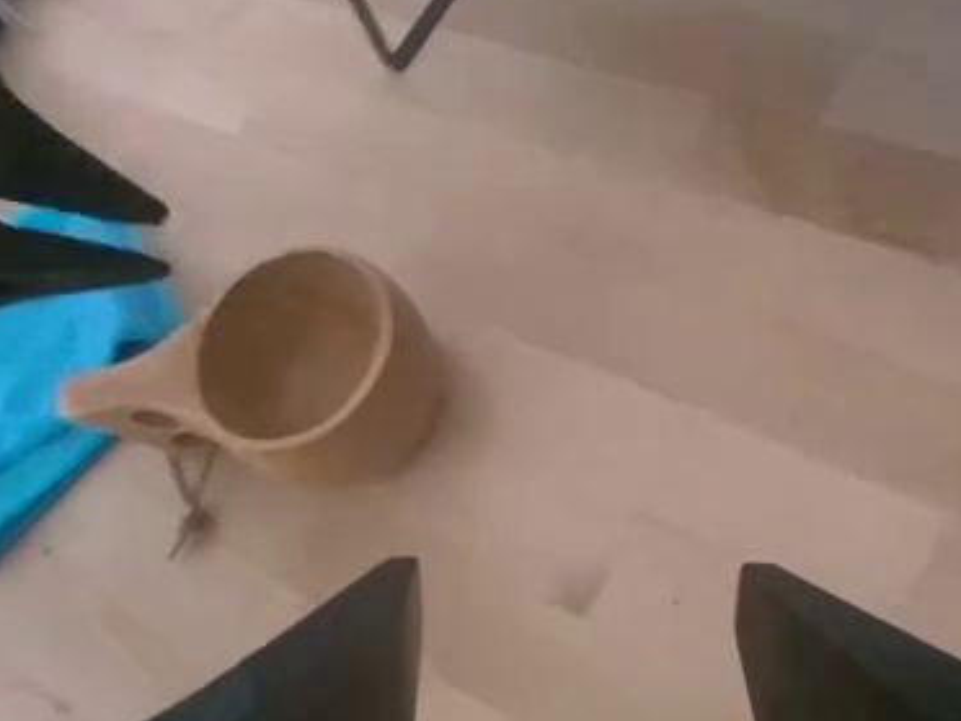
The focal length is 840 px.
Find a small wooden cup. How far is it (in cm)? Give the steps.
Pixel: (298, 381)
Endpoints: (237, 455), (287, 254)
Span in pixels = sqrt((287 - 237)^2 + (455 - 254)^2) = 207 px
Actual span: about 8.5 cm
Distance = focal length * actual span / span in pixels = 840 * 8.5 / 207 = 34.5 cm
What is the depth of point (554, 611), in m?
0.325
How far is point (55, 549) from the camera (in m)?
0.402
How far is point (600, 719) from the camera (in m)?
0.307
